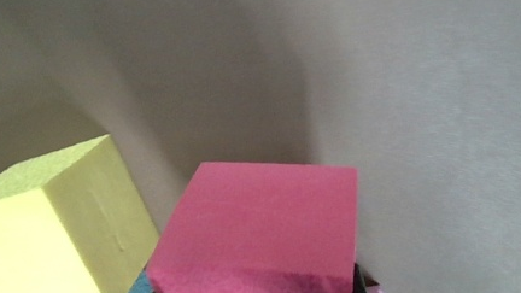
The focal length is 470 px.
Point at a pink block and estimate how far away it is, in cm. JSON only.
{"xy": [256, 253], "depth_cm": 12.5}
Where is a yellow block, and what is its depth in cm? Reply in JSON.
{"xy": [44, 245], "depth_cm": 18.5}
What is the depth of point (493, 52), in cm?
20.8
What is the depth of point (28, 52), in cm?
22.7
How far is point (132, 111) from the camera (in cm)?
23.1
